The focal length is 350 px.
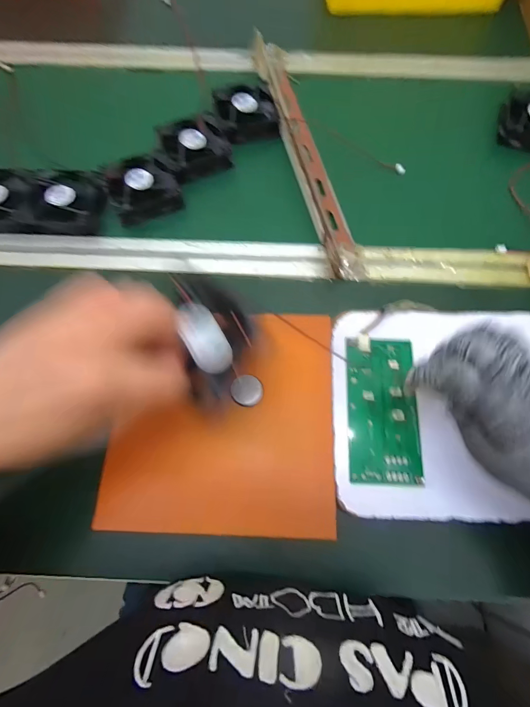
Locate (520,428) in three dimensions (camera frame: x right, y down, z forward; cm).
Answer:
(15.0, 4.3, 20.3)

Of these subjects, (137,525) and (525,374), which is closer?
(525,374)

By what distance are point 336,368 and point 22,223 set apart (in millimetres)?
396

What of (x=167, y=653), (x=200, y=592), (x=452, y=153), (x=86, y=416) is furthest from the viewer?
(x=452, y=153)

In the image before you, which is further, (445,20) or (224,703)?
(445,20)

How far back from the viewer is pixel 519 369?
0.22 meters

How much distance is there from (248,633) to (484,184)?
1.826 feet

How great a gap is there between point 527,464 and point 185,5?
0.91 m

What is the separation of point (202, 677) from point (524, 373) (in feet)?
0.83

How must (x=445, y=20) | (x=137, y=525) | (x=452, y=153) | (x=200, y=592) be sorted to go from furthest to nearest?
(x=445, y=20) → (x=452, y=153) → (x=137, y=525) → (x=200, y=592)

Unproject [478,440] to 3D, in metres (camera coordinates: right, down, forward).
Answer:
(0.140, 0.056, 0.228)

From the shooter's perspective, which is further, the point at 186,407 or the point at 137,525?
the point at 137,525

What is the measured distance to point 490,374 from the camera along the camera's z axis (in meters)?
0.22

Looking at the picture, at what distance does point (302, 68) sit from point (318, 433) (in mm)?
523

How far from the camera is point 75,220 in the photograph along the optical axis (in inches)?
16.13

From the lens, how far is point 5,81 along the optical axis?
1.651 feet

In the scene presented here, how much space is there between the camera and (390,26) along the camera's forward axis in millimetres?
561

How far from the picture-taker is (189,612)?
23.1 cm

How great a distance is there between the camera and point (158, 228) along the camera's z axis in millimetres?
456

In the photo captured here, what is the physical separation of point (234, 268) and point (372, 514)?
0.916ft

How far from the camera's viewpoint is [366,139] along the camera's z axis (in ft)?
1.60

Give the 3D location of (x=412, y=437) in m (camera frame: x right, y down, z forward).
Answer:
(0.134, 0.076, 0.317)

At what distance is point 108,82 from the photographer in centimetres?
53.3
